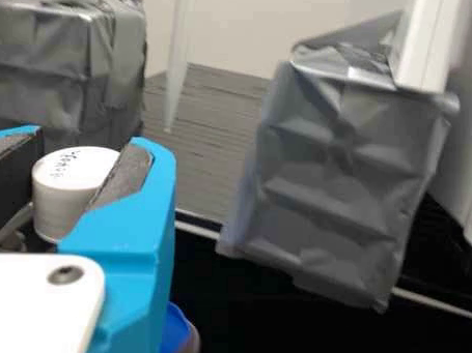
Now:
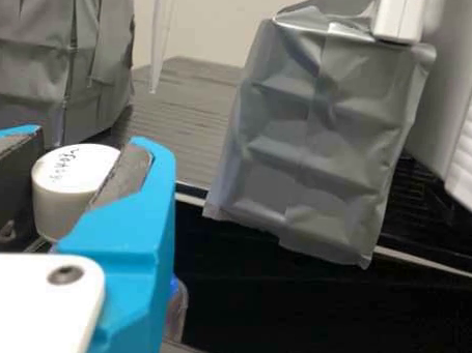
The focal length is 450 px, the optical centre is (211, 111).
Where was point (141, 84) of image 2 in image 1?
[153, 96]
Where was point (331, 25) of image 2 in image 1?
[350, 69]
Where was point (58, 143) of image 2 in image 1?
hidden
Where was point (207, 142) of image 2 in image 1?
[220, 168]
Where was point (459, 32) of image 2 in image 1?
out of view
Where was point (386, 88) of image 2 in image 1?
[407, 137]
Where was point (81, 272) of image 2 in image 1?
on the gripper
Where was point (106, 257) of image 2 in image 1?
on the gripper
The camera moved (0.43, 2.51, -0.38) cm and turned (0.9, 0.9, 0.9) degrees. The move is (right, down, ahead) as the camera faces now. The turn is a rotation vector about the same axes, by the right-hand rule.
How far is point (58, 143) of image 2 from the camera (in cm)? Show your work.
Same point in image 1: hidden, so can't triangulate
Depth by eye ≈ 30.6 cm
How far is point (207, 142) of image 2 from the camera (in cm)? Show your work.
Same point in image 1: (220, 168)
Lens distortion: small
Without the rotation = (220, 168) rotated by (-0.9, -0.9, -0.9) degrees = (214, 175)
Shift in y = 175 − 142 = 33 px
Pixels from centre = 175 − 111 = 64 px
Depth = (focal length × move down − pixels from centre × move ahead) ÷ shift = (450 × 2.51 − 64 × (-0.38)) ÷ 33 = (1129.5 − (-24.32)) ÷ 33 = 1153.82 ÷ 33 = 35.0 cm
